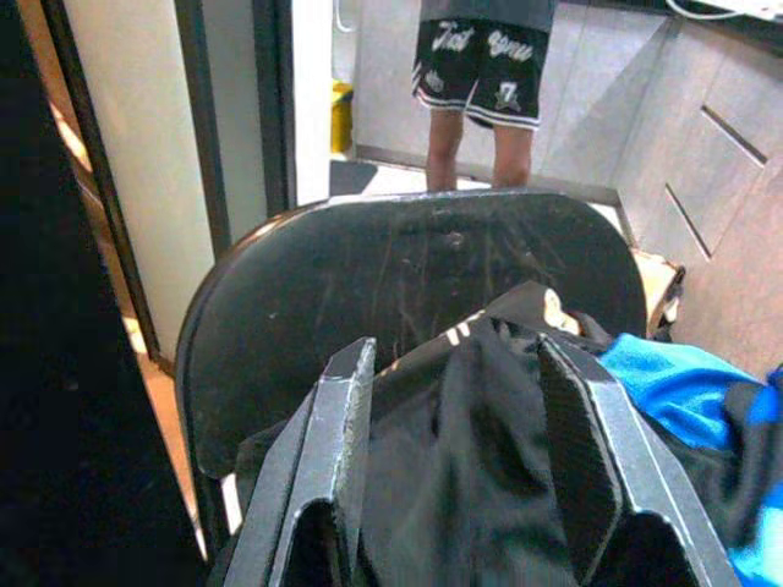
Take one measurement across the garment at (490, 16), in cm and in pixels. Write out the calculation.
Actual size: about 28.7 cm
Edge pixels: (421, 16), (552, 16)
Size in the image = 552 - 421 = 131 px
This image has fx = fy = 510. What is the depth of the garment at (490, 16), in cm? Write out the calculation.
Depth = focal length * actual size / size in the image = 510 * 28.7 / 131 = 111.7 cm
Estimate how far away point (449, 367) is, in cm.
23.3
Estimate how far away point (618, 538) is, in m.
0.069
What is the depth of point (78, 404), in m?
0.216
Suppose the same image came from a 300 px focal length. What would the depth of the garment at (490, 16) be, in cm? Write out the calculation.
Depth = focal length * actual size / size in the image = 300 * 28.7 / 131 = 65.7 cm
